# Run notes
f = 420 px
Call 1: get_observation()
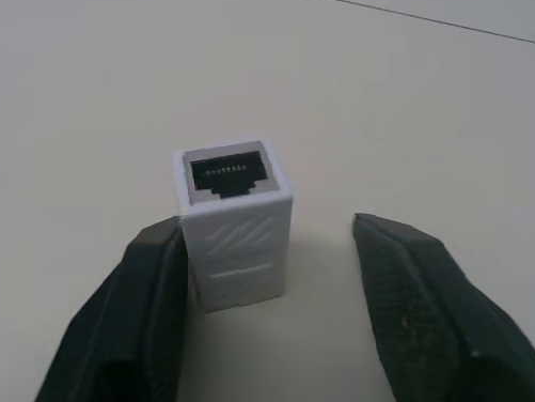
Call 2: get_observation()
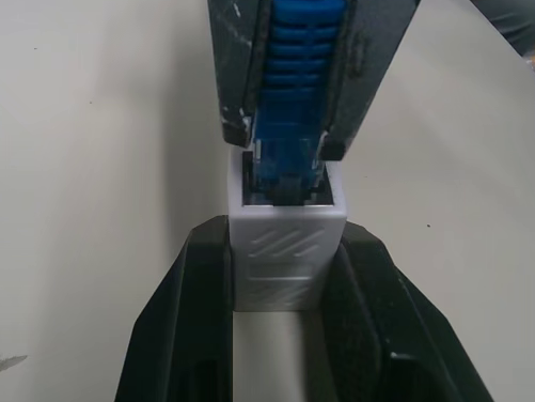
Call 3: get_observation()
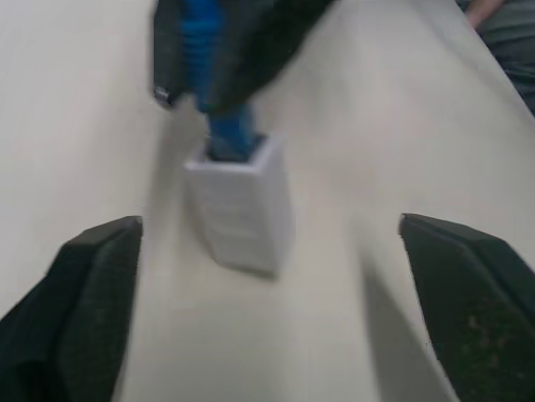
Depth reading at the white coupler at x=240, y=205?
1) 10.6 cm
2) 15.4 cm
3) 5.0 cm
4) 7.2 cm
1) 10.6 cm
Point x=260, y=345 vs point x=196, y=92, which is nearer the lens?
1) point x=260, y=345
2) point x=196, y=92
2) point x=196, y=92
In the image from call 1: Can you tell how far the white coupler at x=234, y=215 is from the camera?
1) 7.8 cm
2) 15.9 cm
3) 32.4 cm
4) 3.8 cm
1) 7.8 cm
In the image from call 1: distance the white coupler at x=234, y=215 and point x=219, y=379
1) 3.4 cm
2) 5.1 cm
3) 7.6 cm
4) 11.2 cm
1) 3.4 cm
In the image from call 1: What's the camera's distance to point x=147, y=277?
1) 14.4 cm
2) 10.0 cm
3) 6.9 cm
3) 6.9 cm
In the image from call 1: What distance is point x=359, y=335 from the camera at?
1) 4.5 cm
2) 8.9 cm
2) 8.9 cm
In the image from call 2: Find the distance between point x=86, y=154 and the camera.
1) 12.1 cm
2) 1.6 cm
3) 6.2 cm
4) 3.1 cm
1) 12.1 cm
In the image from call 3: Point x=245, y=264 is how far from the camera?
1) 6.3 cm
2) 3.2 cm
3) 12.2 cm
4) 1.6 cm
3) 12.2 cm
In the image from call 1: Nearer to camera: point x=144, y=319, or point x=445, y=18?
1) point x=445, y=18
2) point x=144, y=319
2) point x=144, y=319
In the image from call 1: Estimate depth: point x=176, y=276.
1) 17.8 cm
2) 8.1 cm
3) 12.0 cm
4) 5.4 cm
2) 8.1 cm
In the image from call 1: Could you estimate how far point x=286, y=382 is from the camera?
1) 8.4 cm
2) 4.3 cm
1) 8.4 cm
